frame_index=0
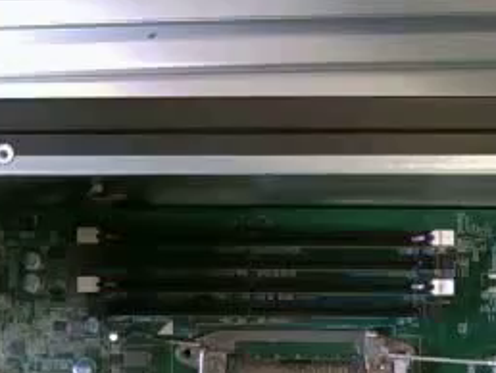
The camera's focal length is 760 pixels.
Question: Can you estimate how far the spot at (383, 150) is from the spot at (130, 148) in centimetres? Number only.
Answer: 5.9

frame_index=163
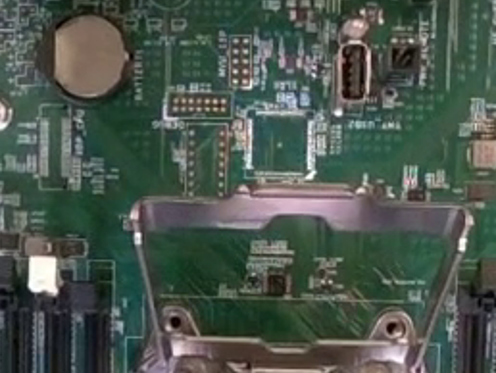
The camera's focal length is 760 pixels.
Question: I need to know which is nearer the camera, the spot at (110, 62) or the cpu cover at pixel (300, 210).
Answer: cpu cover at pixel (300, 210)

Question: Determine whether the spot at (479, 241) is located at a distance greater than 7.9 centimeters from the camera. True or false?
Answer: true

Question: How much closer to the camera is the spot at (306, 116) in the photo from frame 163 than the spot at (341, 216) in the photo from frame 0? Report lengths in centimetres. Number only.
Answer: 13.7

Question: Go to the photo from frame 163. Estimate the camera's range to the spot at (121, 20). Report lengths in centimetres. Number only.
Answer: 19.6

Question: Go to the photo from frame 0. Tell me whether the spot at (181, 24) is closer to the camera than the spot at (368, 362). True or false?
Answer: false

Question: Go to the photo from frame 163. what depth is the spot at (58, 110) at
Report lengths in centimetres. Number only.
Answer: 19.5

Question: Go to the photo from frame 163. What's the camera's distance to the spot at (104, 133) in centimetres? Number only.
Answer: 19.4

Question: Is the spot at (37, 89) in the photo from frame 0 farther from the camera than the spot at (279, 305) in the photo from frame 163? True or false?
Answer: true

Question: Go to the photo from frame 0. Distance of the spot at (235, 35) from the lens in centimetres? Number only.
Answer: 36.9

